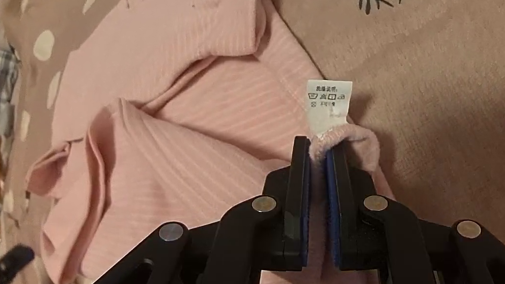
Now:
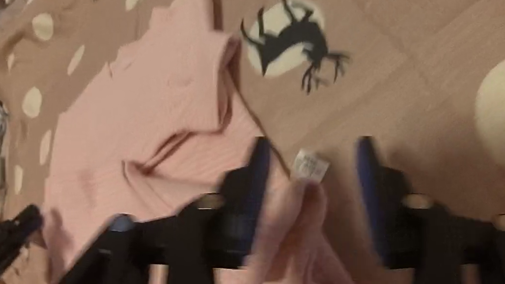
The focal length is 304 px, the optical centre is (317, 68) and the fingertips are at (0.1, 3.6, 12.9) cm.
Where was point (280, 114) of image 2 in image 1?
[331, 36]
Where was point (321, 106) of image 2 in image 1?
[383, 29]
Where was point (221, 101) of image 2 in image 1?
[258, 20]
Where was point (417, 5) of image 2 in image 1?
out of view
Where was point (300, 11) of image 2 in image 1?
out of view
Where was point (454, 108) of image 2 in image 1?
out of view
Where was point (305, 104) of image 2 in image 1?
[363, 26]
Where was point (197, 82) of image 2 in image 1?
[228, 1]
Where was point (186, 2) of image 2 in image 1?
out of view
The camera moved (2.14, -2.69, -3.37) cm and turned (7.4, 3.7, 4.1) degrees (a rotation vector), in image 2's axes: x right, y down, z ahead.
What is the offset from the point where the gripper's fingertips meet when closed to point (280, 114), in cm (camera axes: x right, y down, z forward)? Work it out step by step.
In image 1: (331, 36)
Lens distortion: small
Corrected for the turn = (331, 36) rotated by (-7.4, -3.7, -4.1) degrees = (310, 75)
Parallax in y = 75 - 114 = -39 px
Pixels from centre = 75 - 68 = 7 px
Depth = (focal length × move down - pixels from centre × move ahead) / parallax = (304 × (-2.69) - 7 × (-3.37)) / (-39) = (-817.76 - (-23.59)) / (-39) = -794.17 / (-39) = 20.4 cm
Right of the camera = (x - centre x) × depth / focal length = (280 - 317) × 20.4 / 304 = -2.5 cm
Down from the camera = (y - centre y) × depth / focal length = (114 - 68) × 20.4 / 304 = 3.1 cm
Offset = (right, down, depth) - fingertips = (-2.5, 3.1, 20.4) - (0.1, 3.6, 12.9) = (-2.6, -0.5, 7.5) cm
Between the fingers? no
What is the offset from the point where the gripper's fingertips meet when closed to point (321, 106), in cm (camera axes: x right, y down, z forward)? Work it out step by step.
In image 1: (383, 29)
Lens distortion: small
Corrected for the turn = (383, 29) rotated by (-7.4, -3.7, -4.1) degrees = (361, 65)
Parallax in y = 65 - 106 = -41 px
Pixels from centre = 65 - 68 = -3 px
Depth = (focal length × move down - pixels from centre × move ahead) / parallax = (304 × (-2.69) - (-3) × (-3.37)) / (-41) = (-817.76 - 10.11) / (-41) = -827.87 / (-41) = 20.2 cm
Right of the camera = (x - centre x) × depth / focal length = (321 - 317) × 20.2 / 304 = 0.3 cm
Down from the camera = (y - centre y) × depth / focal length = (106 - 68) × 20.2 / 304 = 2.5 cm
Offset = (right, down, depth) - fingertips = (0.3, 2.5, 20.2) - (0.1, 3.6, 12.9) = (0.2, -1.1, 7.3) cm
Between the fingers? no
